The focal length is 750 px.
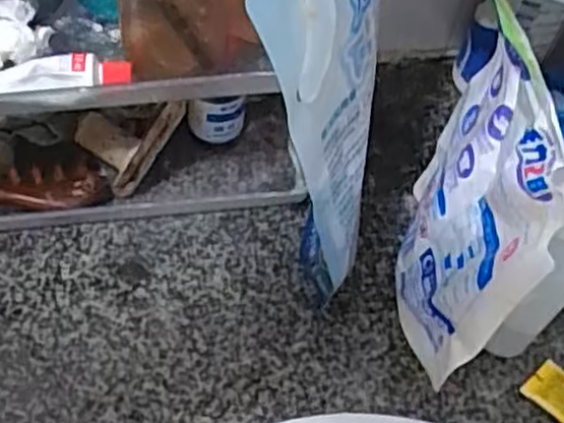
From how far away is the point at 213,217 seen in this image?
1.849 feet

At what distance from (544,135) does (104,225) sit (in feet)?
1.045

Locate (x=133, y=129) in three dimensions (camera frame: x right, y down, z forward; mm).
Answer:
(-110, -60, 546)

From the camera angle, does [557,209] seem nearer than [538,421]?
Yes

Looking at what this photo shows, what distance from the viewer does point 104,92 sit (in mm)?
437

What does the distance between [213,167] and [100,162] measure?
9.1 centimetres

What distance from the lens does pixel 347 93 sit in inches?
15.99

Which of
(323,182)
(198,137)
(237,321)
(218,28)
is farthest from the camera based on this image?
(198,137)

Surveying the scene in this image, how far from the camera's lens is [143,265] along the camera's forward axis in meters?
0.543

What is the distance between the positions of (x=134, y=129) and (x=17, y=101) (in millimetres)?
124

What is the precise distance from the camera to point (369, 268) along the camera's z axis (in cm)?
56.1

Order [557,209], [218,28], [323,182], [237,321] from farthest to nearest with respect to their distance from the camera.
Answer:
1. [237,321]
2. [218,28]
3. [323,182]
4. [557,209]

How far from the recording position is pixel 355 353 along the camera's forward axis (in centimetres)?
52.5

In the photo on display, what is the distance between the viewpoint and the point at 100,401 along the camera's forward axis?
48.5 centimetres

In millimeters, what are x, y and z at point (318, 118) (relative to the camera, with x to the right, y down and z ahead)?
(18, -48, 384)

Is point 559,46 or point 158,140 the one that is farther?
point 559,46

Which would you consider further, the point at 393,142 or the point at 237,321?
the point at 393,142

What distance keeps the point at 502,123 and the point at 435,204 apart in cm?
8.5

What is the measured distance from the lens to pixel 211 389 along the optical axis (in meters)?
0.498

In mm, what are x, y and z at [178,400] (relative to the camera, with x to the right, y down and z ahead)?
(-68, 122, 492)

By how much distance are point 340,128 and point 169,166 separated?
0.691ft

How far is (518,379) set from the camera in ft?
1.734

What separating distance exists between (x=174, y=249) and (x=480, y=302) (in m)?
0.225
